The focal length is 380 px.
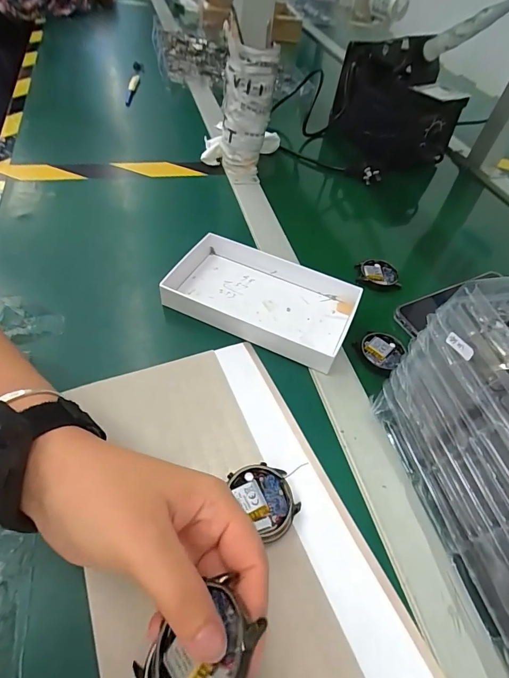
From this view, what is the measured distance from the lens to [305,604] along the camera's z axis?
0.233 metres

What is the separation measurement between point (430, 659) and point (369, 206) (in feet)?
2.306

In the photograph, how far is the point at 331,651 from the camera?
0.219 m

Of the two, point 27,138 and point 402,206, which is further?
point 27,138

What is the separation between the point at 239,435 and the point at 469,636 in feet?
0.626

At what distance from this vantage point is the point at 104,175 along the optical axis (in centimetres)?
54.8

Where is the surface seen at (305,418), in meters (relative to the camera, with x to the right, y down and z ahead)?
(0.043, 0.067, 0.321)

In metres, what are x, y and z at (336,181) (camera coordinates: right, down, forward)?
(0.165, -0.317, 0.764)

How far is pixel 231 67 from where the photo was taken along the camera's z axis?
17.51 inches

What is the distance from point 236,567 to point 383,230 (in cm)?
74.8

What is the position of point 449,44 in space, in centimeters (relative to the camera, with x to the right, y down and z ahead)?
(28.4, -43.0, 55.3)

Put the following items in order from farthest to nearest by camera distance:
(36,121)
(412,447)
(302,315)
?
(36,121), (302,315), (412,447)

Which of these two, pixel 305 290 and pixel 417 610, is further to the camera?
pixel 305 290

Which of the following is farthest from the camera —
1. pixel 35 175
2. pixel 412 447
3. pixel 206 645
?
pixel 35 175

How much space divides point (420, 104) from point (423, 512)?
24.32 inches

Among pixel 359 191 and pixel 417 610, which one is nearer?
pixel 417 610

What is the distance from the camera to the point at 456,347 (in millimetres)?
230

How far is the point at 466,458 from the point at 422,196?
64.0 cm

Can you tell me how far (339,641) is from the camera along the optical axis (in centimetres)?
22.1

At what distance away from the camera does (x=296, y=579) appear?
0.789ft

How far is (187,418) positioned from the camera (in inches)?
12.23

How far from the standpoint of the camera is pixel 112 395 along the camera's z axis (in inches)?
12.08

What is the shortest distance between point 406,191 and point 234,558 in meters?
0.728
